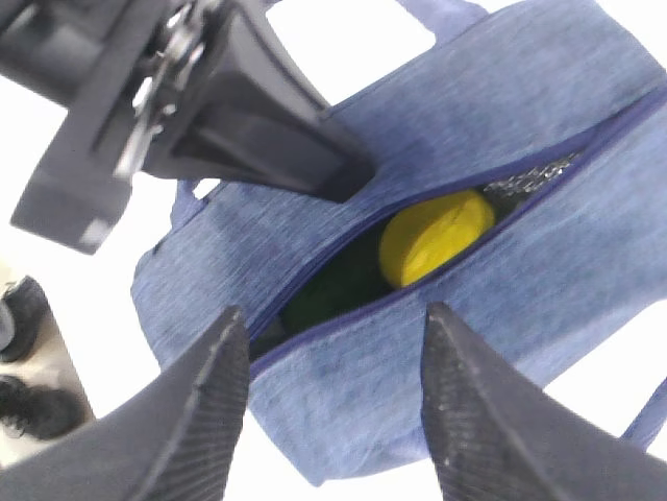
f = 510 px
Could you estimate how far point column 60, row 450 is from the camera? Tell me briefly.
I'd say 6.7 centimeters.
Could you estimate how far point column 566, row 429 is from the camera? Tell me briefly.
I'd say 7.1 centimeters.
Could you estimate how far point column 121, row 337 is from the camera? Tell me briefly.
I'd say 37.7 centimeters.
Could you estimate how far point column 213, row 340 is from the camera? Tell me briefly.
I'd say 10.0 centimeters.
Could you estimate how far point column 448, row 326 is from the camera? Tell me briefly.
I'd say 10.5 centimeters.
